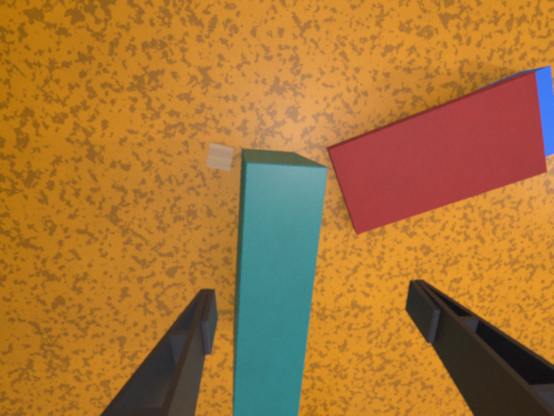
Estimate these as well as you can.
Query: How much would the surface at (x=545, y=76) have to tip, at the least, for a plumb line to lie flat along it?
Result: 90°
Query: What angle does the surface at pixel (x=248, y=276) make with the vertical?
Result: 90°
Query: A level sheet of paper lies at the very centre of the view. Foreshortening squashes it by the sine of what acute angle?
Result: 73°
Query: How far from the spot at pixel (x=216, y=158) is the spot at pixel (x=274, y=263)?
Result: 12.3 cm
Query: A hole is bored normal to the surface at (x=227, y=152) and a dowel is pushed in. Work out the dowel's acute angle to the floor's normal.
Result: 0°
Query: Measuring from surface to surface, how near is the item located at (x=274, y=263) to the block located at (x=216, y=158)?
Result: 0.8 cm
